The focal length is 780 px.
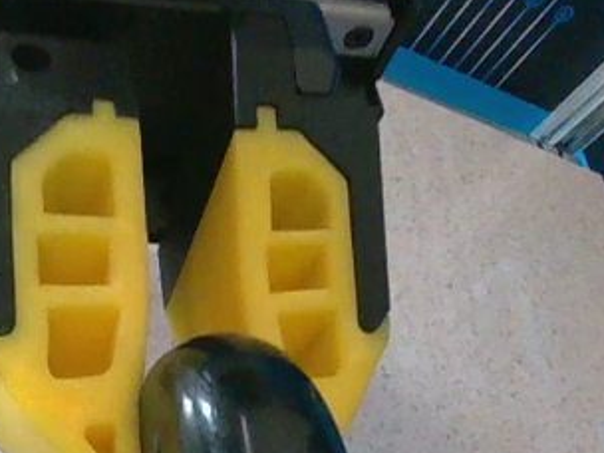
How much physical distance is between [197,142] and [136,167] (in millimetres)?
28

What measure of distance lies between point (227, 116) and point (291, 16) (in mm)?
23

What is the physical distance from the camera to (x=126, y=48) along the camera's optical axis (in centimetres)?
12.8

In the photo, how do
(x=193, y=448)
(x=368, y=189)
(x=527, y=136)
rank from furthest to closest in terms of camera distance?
(x=527, y=136)
(x=368, y=189)
(x=193, y=448)

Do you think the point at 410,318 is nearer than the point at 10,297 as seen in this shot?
No

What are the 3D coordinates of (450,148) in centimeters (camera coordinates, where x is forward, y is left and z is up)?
(73.2, -13.1, 6.8)

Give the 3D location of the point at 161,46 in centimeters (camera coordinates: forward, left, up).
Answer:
(13.8, 2.4, 3.1)

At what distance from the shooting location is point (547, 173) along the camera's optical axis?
0.799 m

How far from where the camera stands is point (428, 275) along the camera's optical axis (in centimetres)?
60.6

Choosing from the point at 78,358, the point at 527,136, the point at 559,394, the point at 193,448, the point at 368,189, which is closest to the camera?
the point at 193,448

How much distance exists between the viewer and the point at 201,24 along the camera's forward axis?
0.137m

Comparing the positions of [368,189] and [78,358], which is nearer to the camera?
[78,358]

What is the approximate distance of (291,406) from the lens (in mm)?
95

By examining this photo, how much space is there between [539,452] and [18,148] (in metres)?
0.514

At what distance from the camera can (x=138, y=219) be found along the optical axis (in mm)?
117

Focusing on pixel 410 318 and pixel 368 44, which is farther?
pixel 410 318

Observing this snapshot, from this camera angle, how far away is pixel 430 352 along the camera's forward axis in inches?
21.77

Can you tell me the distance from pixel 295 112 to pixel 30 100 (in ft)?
0.141

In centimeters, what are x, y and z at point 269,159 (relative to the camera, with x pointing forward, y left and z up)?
(12.9, 0.6, 1.1)

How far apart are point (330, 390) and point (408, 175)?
22.08 inches

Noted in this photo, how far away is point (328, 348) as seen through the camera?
0.410 feet

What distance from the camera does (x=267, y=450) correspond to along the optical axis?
91mm

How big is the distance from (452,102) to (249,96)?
28.19 inches
